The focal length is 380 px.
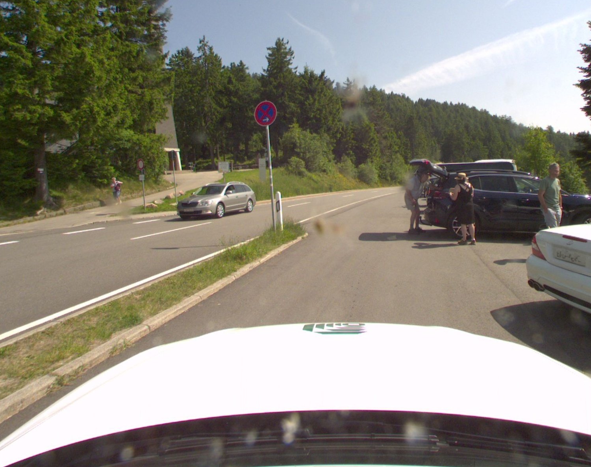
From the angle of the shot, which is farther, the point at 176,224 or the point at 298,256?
the point at 176,224

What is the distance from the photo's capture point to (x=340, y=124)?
69.9m

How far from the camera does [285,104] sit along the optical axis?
63667 millimetres

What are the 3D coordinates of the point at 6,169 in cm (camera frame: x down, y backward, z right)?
(-323, -2011, -1427)

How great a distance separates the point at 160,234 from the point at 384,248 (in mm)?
6697

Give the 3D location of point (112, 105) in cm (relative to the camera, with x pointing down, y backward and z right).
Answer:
(-787, -2380, -1126)

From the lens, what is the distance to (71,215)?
21690 millimetres

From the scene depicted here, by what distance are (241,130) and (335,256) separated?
63.5 metres

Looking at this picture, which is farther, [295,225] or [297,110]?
[297,110]

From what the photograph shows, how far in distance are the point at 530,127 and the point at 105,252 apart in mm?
22931

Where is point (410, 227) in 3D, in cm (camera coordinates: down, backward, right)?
(-15, -1005, 308)

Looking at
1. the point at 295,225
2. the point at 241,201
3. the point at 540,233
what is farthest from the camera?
the point at 241,201

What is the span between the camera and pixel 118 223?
17.0 m

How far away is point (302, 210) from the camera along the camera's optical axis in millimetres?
18239

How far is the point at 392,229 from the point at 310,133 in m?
43.4

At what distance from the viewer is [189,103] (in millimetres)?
65974

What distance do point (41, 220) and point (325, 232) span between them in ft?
56.6

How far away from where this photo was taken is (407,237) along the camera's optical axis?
932 cm

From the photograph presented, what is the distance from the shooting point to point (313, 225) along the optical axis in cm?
1217

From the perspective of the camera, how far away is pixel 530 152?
71.1ft

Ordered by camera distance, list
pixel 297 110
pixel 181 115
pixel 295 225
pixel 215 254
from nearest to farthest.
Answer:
pixel 215 254 < pixel 295 225 < pixel 297 110 < pixel 181 115

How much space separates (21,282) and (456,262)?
697 cm
